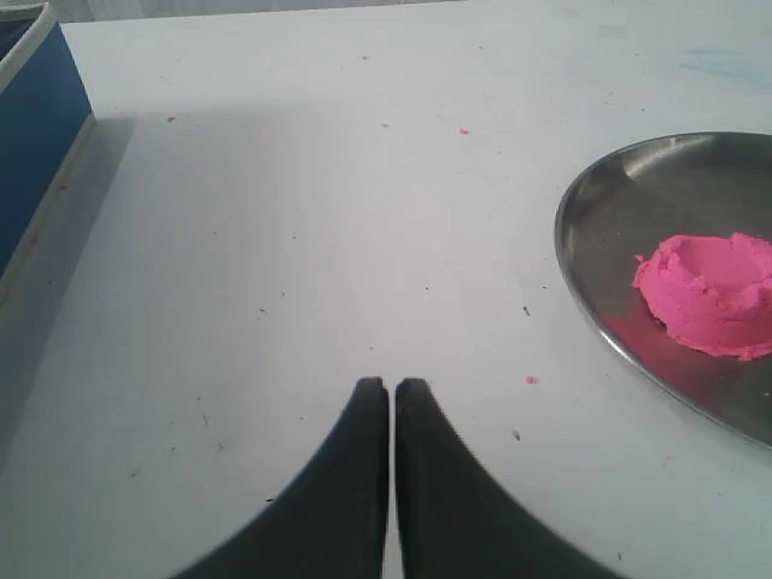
In the camera view, which side of the pink dough, left or right, faces toward the gripper?
1. left
2. right
-> 1
Which side, left or right, should the arm veer to deliberately nudge the blue box at 30,134?
1. right
2. left
-> 2
